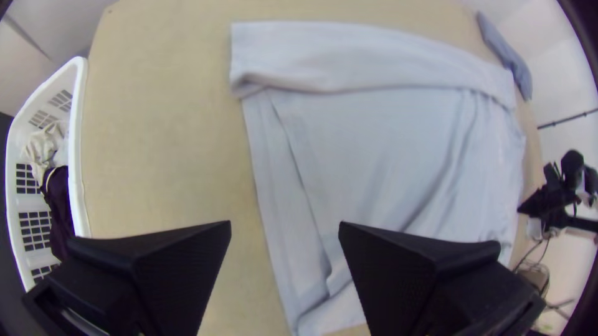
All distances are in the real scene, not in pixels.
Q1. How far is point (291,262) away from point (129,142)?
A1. Roughly 23.0 centimetres.

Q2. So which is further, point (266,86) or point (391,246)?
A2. Point (266,86).

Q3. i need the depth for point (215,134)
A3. Roughly 21.5 centimetres.

